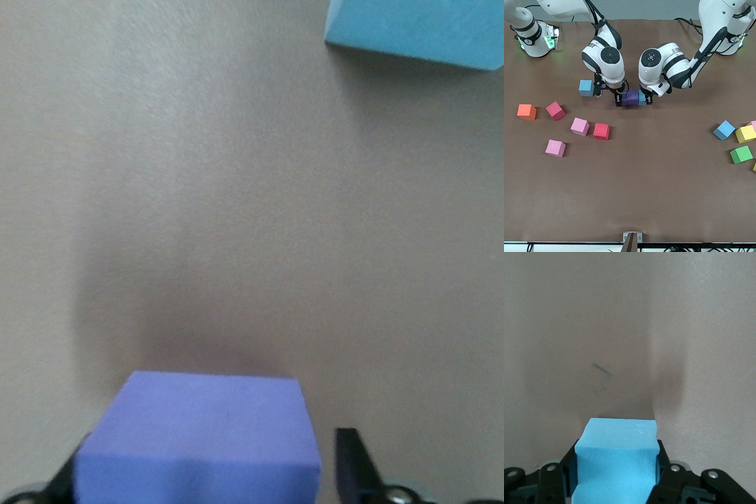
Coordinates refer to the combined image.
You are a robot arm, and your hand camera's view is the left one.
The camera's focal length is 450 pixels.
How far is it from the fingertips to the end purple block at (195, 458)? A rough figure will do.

7 cm

